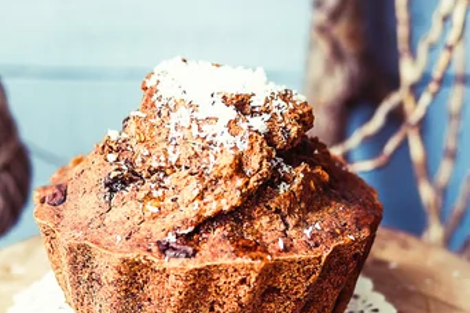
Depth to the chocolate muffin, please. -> 16in
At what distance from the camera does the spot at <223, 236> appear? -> 16in
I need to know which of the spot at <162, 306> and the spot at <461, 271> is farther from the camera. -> the spot at <461, 271>
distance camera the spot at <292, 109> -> 17in
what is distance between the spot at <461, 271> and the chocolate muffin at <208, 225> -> 5in
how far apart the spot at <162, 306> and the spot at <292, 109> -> 3in
